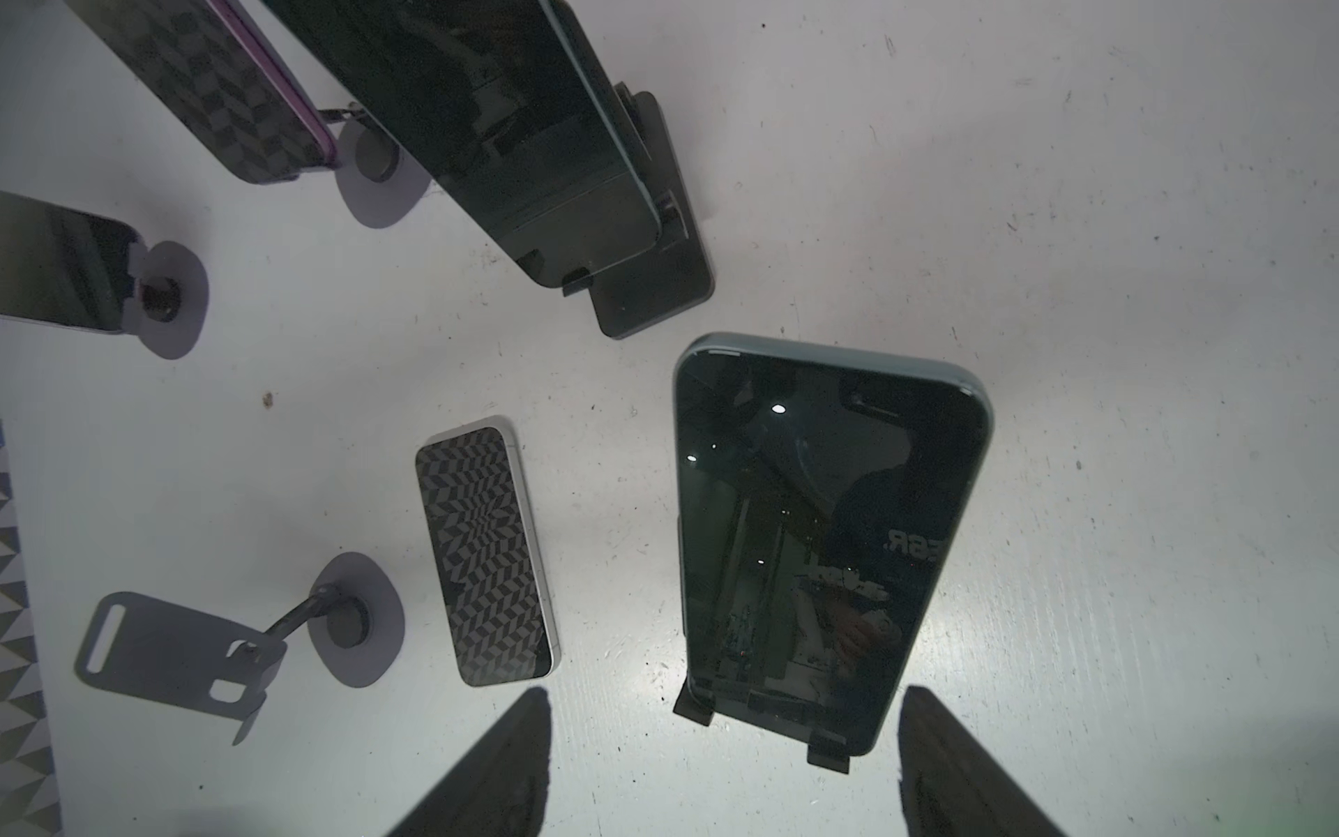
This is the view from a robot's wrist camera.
### How wide do my fingers need to spread to hold the phone? Round it. Write numbers in words.
seven centimetres

### Which object, the bare stand or the phone, has more distance to the camera?
the bare stand

### what is distance between the phone at column 825, row 543 and the bare stand at column 173, row 653
Round it. Write numbers in words.
thirty-six centimetres

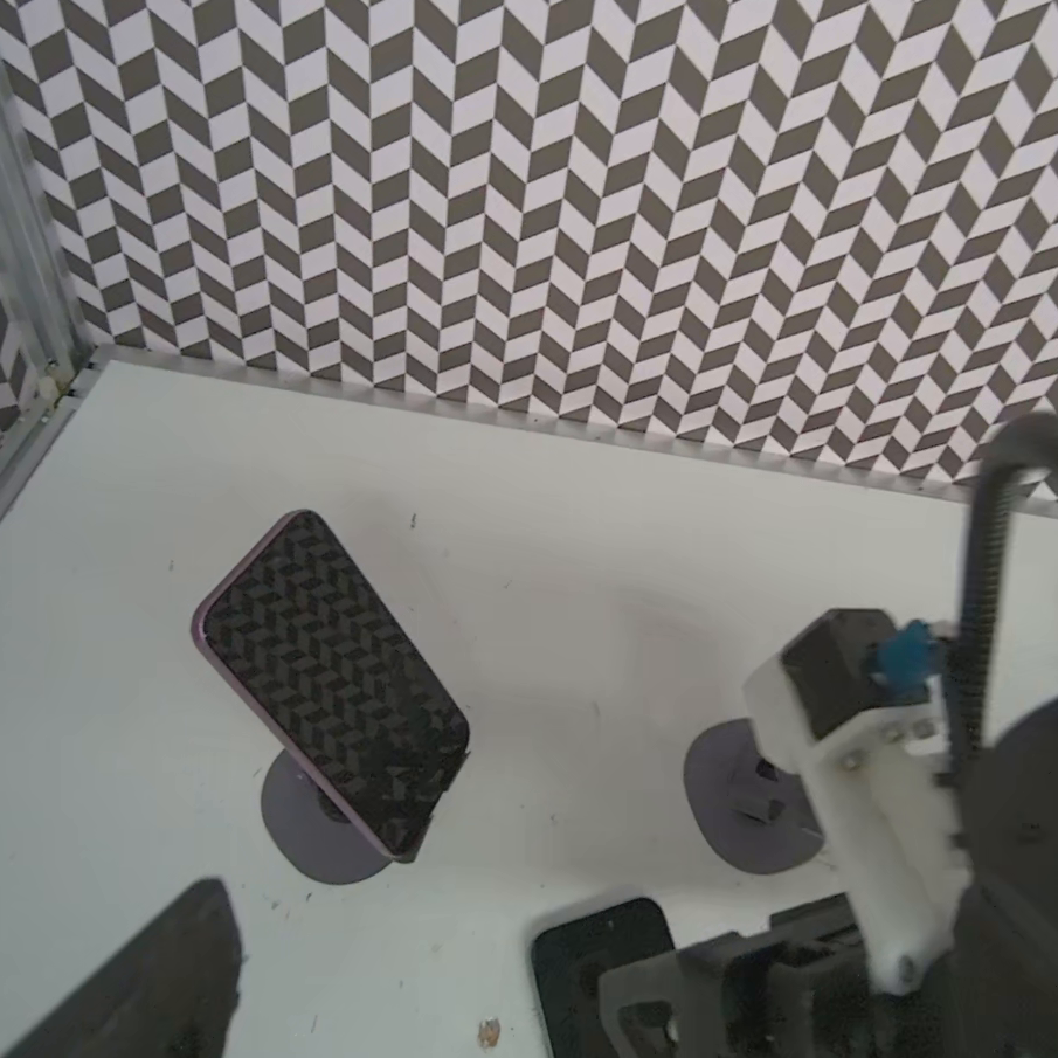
### Which object, the phone or the stand, has more distance to the camera?
the stand

### what is distance between the phone at column 331, row 695 and the stand at column 325, row 835
Round it. Write numbers in words.
eleven centimetres

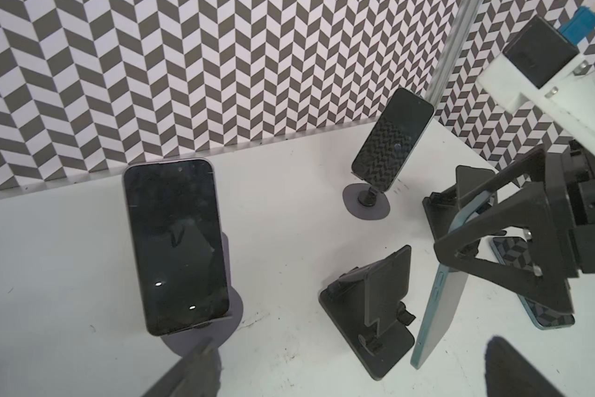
### what is distance between the dark phone at column 178, row 246 and the black folding phone stand at column 374, row 305
Round it. Write numbers in words.
twenty centimetres

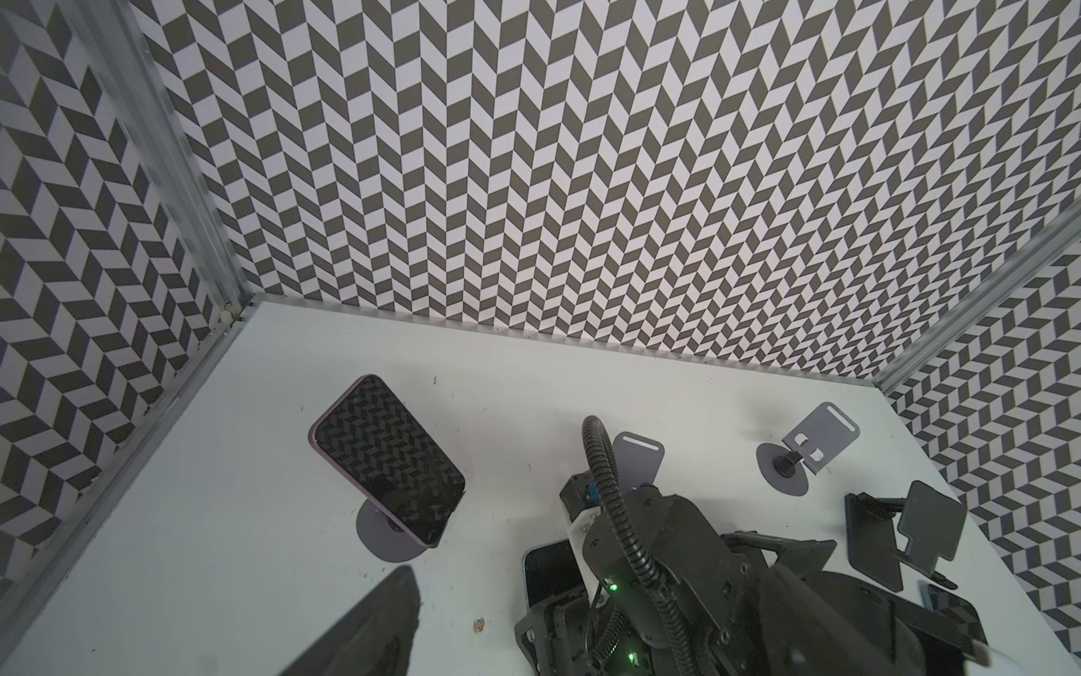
### what is distance between the phone stand at column 638, row 458 and the purple-rimmed phone at column 389, row 457
Round it. Write numbers in words.
twenty-five centimetres

